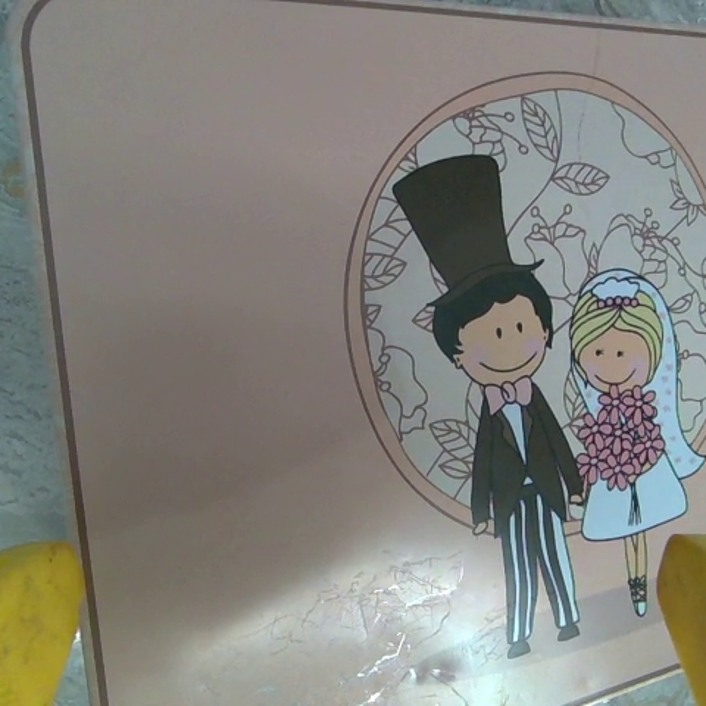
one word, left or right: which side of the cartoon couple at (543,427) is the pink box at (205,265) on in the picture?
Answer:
left
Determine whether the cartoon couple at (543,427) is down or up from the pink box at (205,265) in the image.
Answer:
down
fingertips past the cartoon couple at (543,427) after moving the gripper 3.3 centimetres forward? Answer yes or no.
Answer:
no
